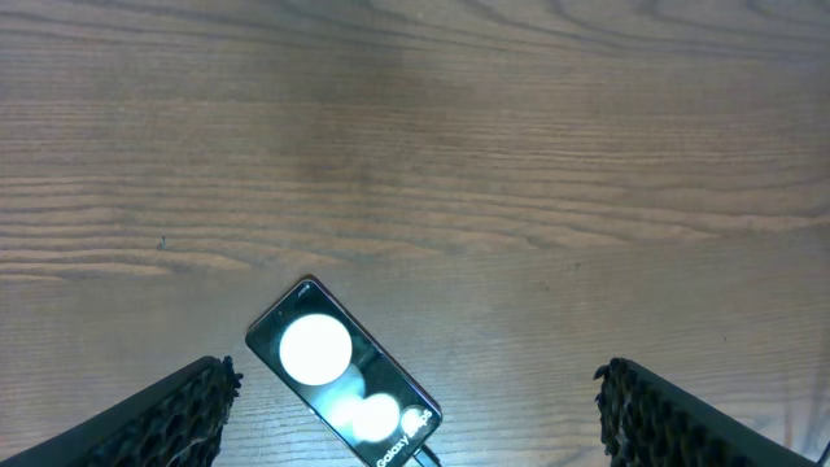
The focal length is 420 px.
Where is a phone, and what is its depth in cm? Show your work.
Position in the image: (306, 337)
Edge pixels: (311, 411), (379, 345)
Size in the image = √((379 - 311)² + (411 - 345)²) = 95 px
Actual size ≈ 7.3 cm
Depth = focal length · actual size / size in the image = 420 · 7.3 / 95 = 32.3 cm
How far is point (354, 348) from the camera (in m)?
0.341
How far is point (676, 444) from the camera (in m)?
0.070
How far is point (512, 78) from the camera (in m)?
0.403
